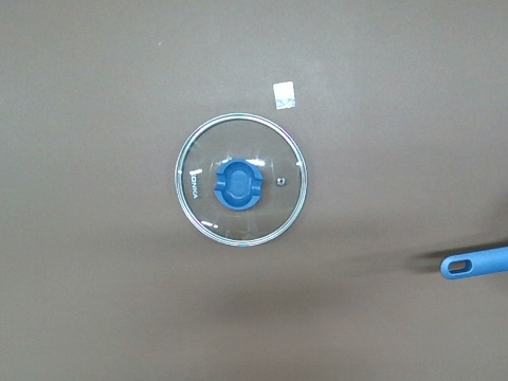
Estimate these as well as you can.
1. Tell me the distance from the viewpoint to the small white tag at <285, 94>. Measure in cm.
Somewhere near 51.1 centimetres.
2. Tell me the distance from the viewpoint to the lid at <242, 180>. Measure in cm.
Somewhere near 49.7 centimetres.
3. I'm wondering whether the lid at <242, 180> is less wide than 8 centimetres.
Nope
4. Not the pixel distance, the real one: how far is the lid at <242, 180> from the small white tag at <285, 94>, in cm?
Approximately 12.2 centimetres.
